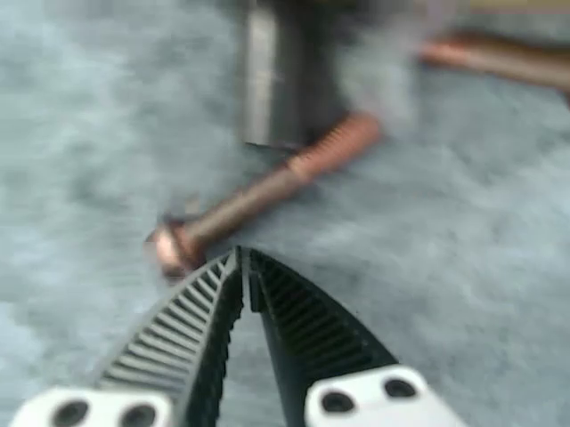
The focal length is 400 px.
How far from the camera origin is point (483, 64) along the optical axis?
0.357ft

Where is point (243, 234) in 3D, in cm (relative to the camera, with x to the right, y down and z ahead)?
(-1.3, 0.6, 12.6)

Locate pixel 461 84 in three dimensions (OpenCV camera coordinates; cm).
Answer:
(4.9, -3.7, 11.3)

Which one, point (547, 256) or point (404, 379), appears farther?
point (547, 256)

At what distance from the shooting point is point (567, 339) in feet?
0.44

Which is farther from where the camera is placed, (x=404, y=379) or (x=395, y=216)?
(x=395, y=216)

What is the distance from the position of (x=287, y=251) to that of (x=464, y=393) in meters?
0.08

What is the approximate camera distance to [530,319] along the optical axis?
0.13m

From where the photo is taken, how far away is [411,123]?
11.6 centimetres

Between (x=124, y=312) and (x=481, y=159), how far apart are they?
0.12 meters

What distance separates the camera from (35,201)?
124 millimetres

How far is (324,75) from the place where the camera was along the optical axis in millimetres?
113

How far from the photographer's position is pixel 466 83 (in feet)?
0.37

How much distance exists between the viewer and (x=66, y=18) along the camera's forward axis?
11.1cm

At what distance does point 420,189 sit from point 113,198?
0.09 m

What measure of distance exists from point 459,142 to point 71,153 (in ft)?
0.38

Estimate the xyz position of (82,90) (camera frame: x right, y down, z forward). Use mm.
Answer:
(-59, -36, 117)

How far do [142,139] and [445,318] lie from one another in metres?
0.11

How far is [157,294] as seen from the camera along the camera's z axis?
0.13 metres

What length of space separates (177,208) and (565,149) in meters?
0.12

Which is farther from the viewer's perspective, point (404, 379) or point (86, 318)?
point (86, 318)
